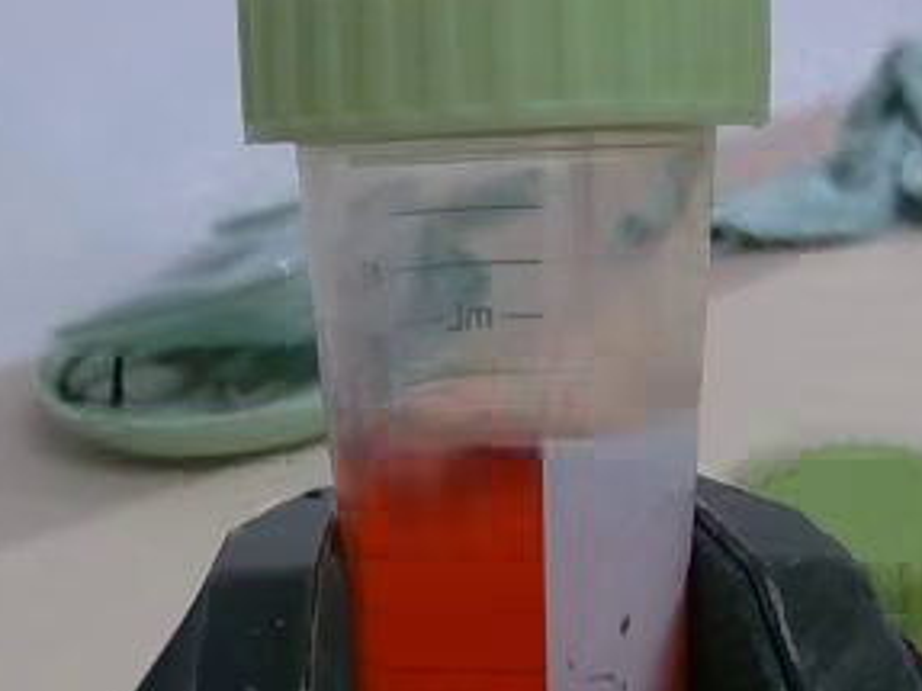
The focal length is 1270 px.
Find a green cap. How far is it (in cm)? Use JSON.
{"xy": [499, 20], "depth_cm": 6.8}
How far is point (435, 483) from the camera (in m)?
0.076
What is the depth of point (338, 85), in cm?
7.1
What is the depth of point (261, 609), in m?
0.076
